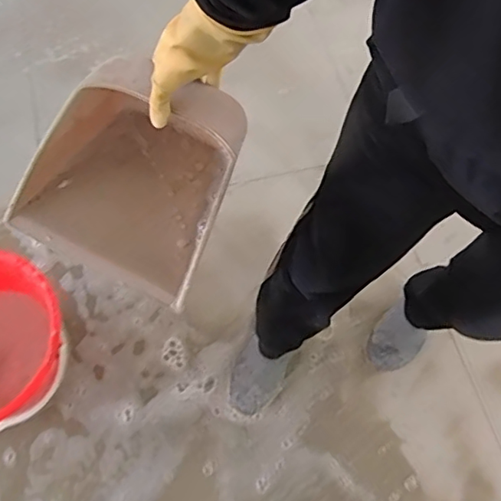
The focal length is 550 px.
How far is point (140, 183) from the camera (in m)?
0.632
